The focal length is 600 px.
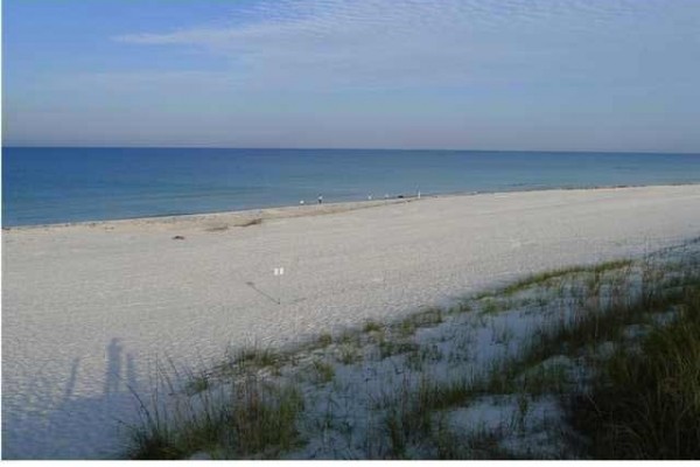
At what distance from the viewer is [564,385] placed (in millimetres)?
4742

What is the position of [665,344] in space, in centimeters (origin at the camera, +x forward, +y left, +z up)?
(457, -241, -85)

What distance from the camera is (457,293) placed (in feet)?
37.1

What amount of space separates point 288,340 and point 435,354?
2.83 meters

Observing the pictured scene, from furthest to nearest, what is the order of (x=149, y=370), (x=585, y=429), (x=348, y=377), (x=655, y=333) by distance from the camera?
(x=149, y=370) → (x=348, y=377) → (x=655, y=333) → (x=585, y=429)

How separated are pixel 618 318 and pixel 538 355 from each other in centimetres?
112

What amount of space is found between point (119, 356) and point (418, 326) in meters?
4.25

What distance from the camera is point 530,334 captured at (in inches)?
276

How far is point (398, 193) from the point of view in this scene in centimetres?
4928

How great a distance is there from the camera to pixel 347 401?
5.45 meters

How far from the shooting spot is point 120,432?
223 inches

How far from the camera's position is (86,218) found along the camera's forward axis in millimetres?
32875

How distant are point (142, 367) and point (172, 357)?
0.48 metres

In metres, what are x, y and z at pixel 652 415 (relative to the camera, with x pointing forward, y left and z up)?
(3.82, -1.93, -1.16)

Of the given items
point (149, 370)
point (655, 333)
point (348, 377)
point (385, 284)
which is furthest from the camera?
point (385, 284)

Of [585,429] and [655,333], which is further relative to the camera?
[655,333]

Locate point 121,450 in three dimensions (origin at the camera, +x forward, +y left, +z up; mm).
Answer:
(5133, 1955, -1855)

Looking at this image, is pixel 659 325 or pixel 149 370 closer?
pixel 659 325

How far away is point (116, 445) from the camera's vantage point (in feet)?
17.6

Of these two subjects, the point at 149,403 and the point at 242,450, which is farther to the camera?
the point at 149,403

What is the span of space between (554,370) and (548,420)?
36.1 inches

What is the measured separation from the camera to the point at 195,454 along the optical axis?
4375 millimetres

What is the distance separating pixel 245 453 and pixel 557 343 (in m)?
3.44
